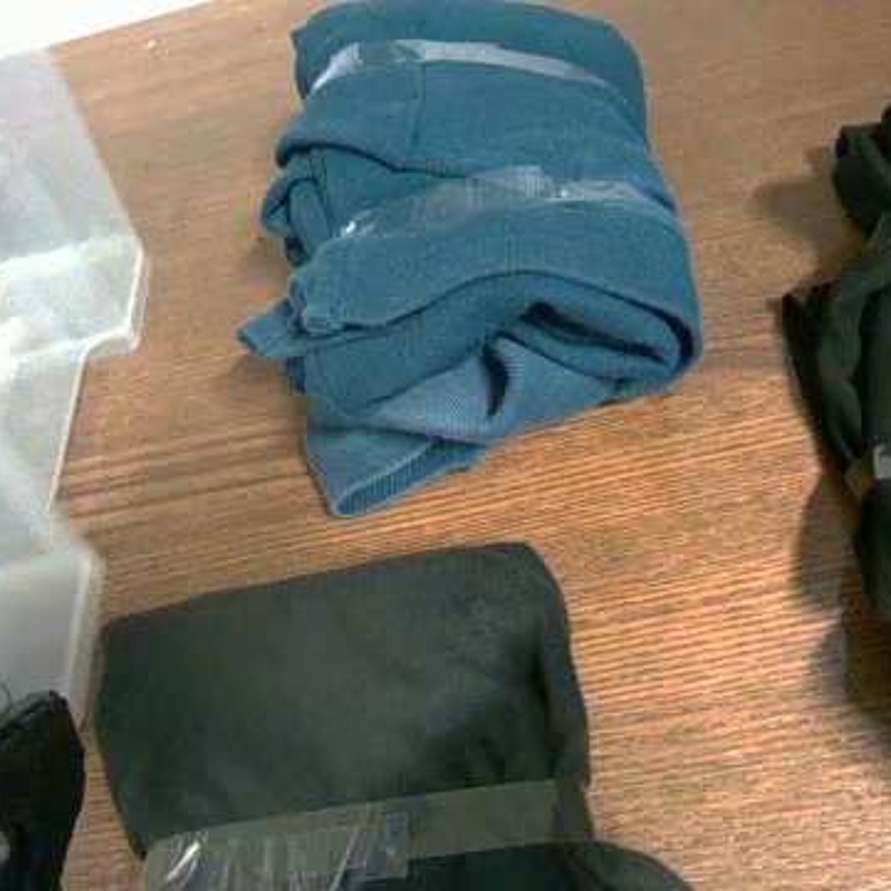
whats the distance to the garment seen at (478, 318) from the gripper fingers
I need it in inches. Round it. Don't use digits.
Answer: six inches
